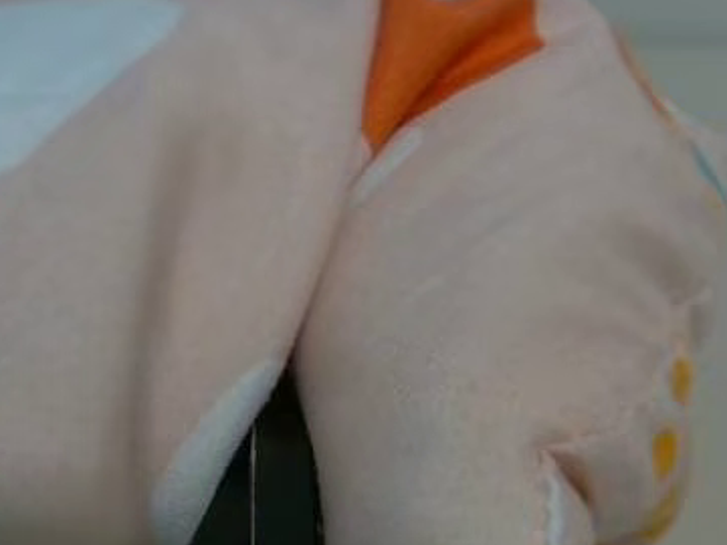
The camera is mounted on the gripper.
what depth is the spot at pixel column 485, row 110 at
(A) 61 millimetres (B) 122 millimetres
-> (B) 122 millimetres
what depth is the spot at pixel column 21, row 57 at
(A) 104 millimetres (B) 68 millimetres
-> (A) 104 millimetres
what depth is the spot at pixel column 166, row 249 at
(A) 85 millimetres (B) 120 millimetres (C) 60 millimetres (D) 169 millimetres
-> (A) 85 millimetres
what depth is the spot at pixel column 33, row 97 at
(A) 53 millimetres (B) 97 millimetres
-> (B) 97 millimetres
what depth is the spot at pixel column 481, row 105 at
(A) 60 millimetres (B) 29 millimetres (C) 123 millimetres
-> (C) 123 millimetres
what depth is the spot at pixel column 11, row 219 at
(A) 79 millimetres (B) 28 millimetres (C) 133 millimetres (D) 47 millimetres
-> (A) 79 millimetres
